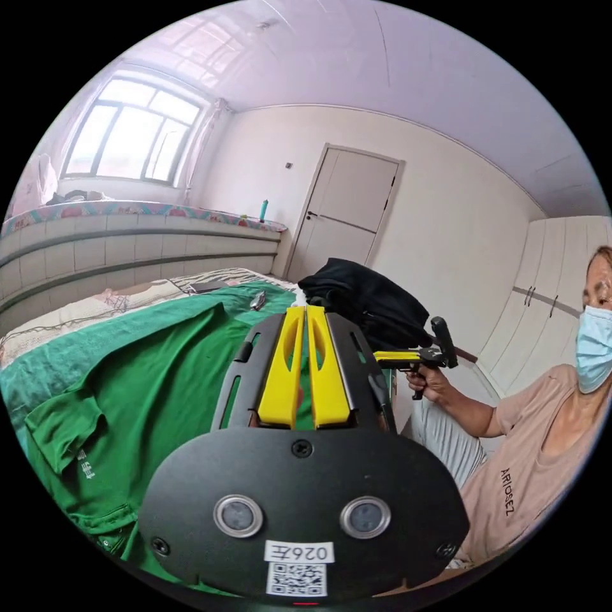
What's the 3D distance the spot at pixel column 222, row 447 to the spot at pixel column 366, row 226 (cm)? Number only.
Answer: 246.2
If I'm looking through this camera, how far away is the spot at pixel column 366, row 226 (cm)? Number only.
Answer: 208.8
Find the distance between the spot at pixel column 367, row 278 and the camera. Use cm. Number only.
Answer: 75.2
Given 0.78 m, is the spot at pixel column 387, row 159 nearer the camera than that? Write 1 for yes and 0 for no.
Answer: 0
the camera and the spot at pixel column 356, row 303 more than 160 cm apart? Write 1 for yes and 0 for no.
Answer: 0
